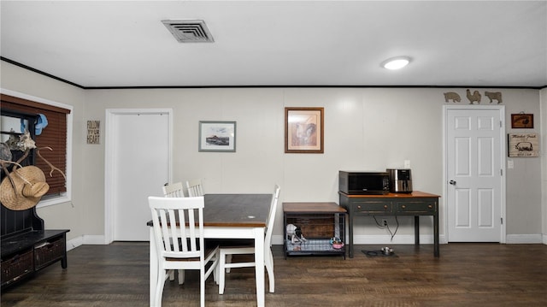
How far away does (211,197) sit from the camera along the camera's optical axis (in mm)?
3463

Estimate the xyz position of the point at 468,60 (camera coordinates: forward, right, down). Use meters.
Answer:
(2.91, 2.04, -0.97)

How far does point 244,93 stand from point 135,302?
2.75m

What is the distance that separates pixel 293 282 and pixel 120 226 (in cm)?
275

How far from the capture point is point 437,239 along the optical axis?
132 inches

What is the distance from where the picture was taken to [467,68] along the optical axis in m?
3.17

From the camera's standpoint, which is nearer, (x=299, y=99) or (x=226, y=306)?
(x=226, y=306)

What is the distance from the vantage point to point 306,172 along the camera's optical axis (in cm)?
392

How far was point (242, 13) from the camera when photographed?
6.55ft

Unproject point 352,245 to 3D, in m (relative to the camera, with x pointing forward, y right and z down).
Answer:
(3.31, 0.94, 1.09)

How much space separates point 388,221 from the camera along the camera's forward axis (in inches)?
153

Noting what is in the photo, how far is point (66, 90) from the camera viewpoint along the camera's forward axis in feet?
11.9

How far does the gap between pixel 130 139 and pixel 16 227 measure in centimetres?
162

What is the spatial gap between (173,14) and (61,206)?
9.92 feet

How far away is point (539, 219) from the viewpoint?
154 inches

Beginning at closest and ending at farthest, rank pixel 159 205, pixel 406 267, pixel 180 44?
1. pixel 159 205
2. pixel 180 44
3. pixel 406 267

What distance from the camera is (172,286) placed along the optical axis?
260cm

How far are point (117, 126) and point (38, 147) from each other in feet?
3.20

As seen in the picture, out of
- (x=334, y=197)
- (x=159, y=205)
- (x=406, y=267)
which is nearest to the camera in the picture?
(x=159, y=205)

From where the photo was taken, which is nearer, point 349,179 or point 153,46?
point 153,46

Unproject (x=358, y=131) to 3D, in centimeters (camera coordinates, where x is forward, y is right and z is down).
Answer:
(394, 120, -31)

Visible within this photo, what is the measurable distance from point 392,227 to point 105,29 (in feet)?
13.0

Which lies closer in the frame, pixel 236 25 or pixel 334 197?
pixel 236 25
